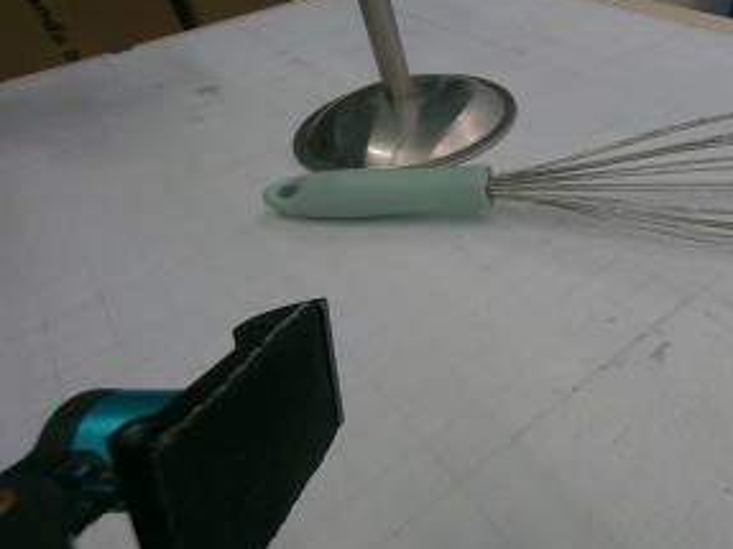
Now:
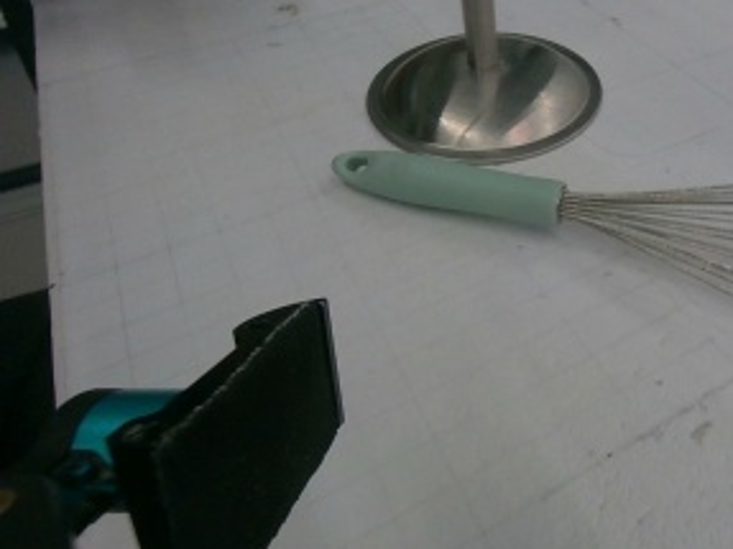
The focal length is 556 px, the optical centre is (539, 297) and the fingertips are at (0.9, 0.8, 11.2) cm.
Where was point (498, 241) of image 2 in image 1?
[437, 234]
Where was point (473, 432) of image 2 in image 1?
[435, 396]
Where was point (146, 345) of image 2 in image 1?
[84, 386]
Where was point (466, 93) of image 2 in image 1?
[388, 120]
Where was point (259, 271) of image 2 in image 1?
[199, 302]
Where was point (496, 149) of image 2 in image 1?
[424, 162]
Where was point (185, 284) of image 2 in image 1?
[121, 327]
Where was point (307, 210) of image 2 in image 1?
[244, 243]
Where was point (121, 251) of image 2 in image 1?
[50, 310]
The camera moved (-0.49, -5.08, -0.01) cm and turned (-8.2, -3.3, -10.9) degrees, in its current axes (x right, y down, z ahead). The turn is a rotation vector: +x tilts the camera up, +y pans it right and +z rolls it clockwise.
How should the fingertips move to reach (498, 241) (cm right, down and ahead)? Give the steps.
In image 1: (437, 234)
Lens distortion: small
Corrected for the turn = (437, 234) rotated by (8.2, 3.3, 10.9) degrees = (489, 137)
Disparity in y = 137 - 241 = -104 px
Pixels from centre = 137 - 297 = -160 px
Depth = (focal length * move down - pixels from centre * move ahead) / disparity = (556 * (-5.08) - (-160) * (-0.01)) / (-104) = (-2824.48 - 1.6) / (-104) = -2826.08 / (-104) = 27.2 cm
Right of the camera = (x - centre x) * depth / focal length = (498 - 539) * 27.2 / 556 = -2.0 cm
Down from the camera = (y - centre y) * depth / focal length = (241 - 297) * 27.2 / 556 = -2.7 cm
Offset = (right, down, depth) - fingertips = (-2.0, -2.7, 27.2) - (0.9, 0.8, 11.2) = (-2.9, -3.5, 16.0) cm
If I closed now, would that point be between the fingertips? no
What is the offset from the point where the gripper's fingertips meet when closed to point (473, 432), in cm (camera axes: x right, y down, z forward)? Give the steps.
In image 1: (435, 396)
Lens distortion: small
Corrected for the turn = (435, 396) rotated by (8.2, 3.3, 10.9) degrees = (460, 297)
Disparity in y = 297 - 432 = -135 px
Pixels from centre = 297 - 297 = 0 px
Depth = (focal length * move down - pixels from centre * move ahead) / disparity = (556 * (-5.08) - 0 * (-0.01)) / (-135) = (-2824.48 - 0) / (-135) = -2824.48 / (-135) = 20.9 cm
Right of the camera = (x - centre x) * depth / focal length = (473 - 539) * 20.9 / 556 = -2.5 cm
Down from the camera = (y - centre y) * depth / focal length = (432 - 297) * 20.9 / 556 = 5.1 cm
Offset = (right, down, depth) - fingertips = (-2.5, 5.1, 20.9) - (0.9, 0.8, 11.2) = (-3.4, 4.3, 9.7) cm
If I closed now, would that point be between the fingertips? no
